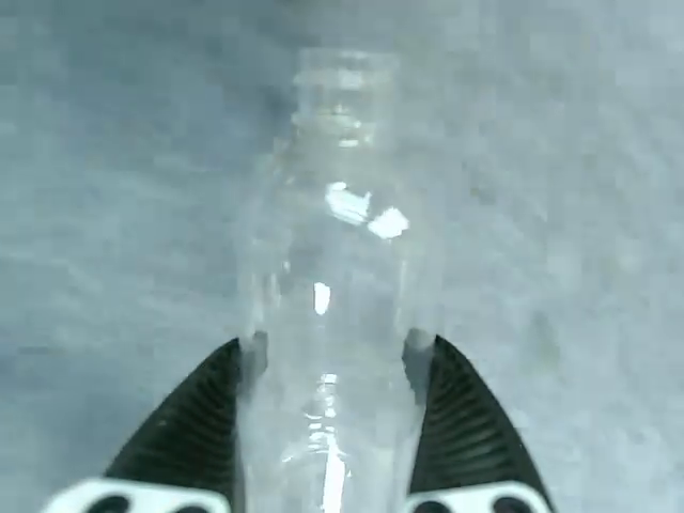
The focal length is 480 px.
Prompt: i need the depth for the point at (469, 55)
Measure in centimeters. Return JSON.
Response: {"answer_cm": 16.0}

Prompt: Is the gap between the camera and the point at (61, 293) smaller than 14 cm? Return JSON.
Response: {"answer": false}

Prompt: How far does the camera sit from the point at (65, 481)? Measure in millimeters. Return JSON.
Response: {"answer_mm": 189}

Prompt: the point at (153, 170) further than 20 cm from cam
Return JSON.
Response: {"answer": false}

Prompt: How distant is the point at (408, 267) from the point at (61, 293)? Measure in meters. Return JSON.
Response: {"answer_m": 0.123}

